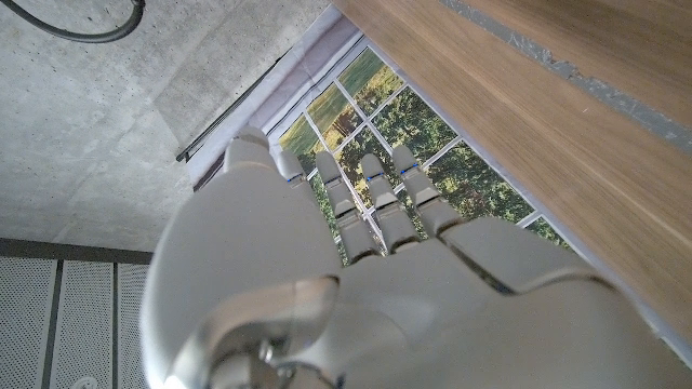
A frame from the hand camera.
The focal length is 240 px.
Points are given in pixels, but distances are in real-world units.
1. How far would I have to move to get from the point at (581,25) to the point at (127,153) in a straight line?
1304 mm
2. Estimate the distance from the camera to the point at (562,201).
360 mm
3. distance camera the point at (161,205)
1189 mm
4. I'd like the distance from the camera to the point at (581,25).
191 mm
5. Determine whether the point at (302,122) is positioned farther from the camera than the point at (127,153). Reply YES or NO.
NO
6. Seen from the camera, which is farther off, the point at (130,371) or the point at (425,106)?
the point at (130,371)
